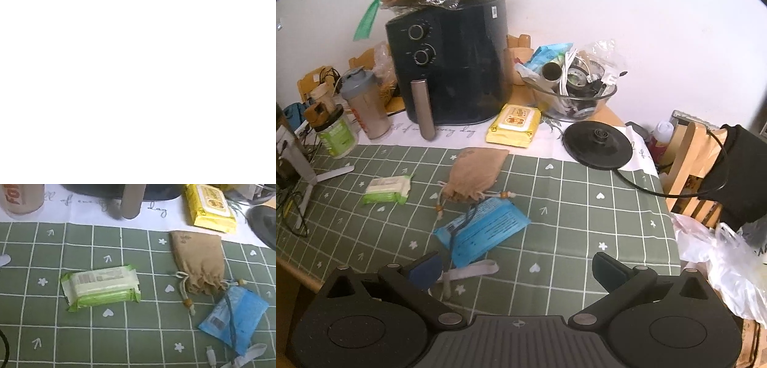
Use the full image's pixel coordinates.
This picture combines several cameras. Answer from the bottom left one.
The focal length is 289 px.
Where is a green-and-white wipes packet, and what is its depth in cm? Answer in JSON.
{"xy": [101, 287], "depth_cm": 39.2}
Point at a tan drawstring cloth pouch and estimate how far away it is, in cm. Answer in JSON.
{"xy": [200, 263], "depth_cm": 46.0}
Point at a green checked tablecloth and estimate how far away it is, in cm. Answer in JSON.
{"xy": [73, 349], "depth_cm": 36.3}
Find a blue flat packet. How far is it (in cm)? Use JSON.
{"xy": [238, 316], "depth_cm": 43.3}
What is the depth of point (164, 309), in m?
0.43
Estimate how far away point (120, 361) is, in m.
0.37
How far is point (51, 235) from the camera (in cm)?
44.6
